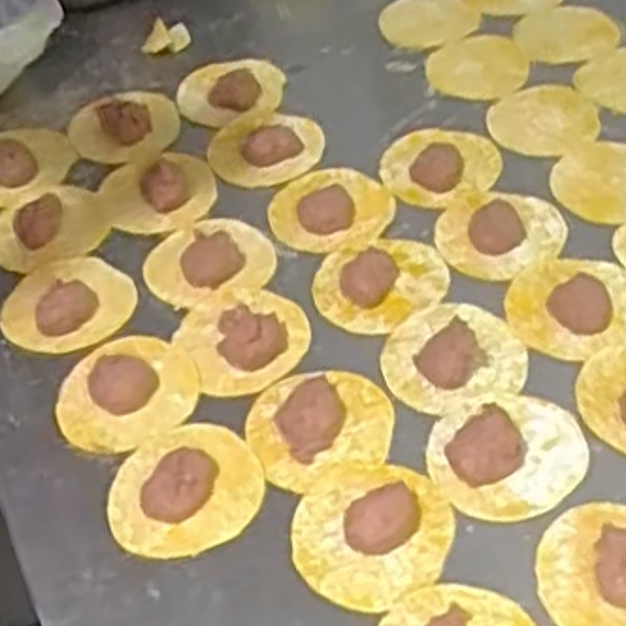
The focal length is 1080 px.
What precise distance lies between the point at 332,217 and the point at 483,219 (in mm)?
101

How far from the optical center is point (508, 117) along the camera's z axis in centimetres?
77.8

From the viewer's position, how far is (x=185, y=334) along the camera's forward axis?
65.9 centimetres

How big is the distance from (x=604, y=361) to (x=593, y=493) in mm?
90

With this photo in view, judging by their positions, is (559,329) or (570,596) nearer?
(570,596)

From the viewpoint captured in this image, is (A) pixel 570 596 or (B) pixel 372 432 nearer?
(A) pixel 570 596

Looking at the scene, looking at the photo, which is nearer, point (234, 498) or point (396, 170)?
point (234, 498)

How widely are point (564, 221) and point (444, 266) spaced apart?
87mm

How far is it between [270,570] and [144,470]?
9.4 cm

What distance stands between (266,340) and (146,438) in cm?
8.9

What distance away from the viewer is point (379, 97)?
82.2cm

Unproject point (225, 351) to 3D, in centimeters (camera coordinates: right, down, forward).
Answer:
(-5.1, 2.2, 63.2)

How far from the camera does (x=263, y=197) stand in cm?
74.7

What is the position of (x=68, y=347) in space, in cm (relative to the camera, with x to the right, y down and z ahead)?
(-14.8, 2.1, 66.7)

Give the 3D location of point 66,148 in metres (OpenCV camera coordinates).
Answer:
(-0.180, -0.121, 0.802)

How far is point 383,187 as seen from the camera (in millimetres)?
735

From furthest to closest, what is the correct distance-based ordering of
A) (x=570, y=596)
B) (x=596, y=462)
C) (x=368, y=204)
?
(x=368, y=204) → (x=596, y=462) → (x=570, y=596)

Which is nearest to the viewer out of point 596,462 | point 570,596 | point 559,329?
point 570,596

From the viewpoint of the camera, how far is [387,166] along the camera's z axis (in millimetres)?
745

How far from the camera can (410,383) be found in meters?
0.622

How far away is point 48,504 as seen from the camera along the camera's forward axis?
590 millimetres

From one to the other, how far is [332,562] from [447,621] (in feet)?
0.234

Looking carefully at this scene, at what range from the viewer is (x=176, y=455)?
58.5cm
